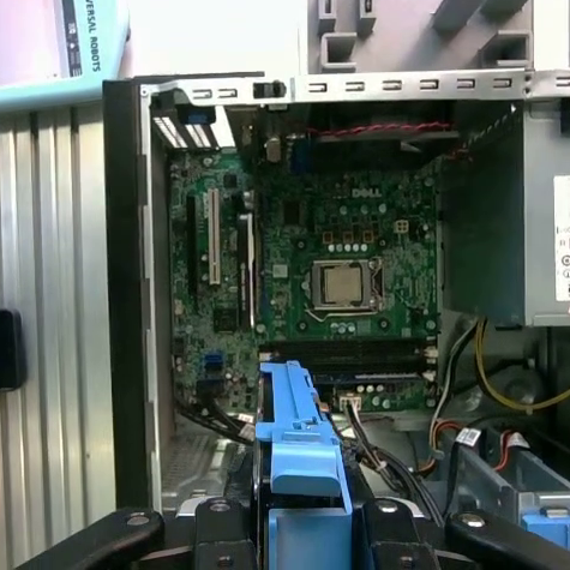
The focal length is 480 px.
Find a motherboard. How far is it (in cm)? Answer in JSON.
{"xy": [306, 267], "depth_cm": 43.7}
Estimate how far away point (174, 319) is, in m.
0.439
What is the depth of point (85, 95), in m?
0.419
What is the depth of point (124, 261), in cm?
28.4
